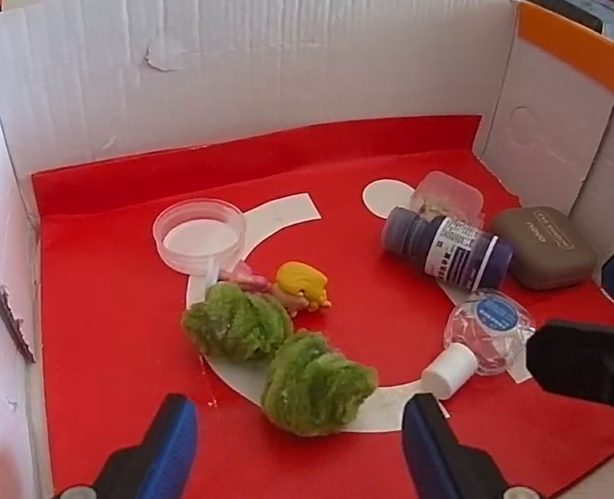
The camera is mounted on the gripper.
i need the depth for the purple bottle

About 0.202 m.

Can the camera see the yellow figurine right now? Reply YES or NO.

YES.

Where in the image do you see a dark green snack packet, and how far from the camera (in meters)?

No dark green snack packet in view, so I can't say.

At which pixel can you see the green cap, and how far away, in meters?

I can't spot any green cap.

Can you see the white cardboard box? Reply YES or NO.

YES.

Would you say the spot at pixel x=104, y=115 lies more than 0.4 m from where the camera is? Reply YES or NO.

NO.

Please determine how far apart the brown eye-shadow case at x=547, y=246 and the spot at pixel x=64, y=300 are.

About 0.218 m.

